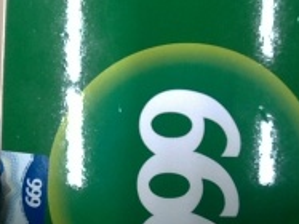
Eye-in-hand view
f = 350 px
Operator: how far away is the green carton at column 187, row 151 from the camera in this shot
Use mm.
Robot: Roughly 70 millimeters.
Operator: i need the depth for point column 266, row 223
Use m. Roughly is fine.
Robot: Roughly 0.07 meters.
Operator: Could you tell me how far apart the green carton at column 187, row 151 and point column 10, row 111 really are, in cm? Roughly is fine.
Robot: Roughly 4 centimeters.
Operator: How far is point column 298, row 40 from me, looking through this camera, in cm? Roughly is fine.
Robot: Roughly 7 centimeters.
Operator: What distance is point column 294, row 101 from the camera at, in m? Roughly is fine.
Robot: Roughly 0.07 meters.
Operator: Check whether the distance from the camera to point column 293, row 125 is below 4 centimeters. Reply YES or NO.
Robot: NO.
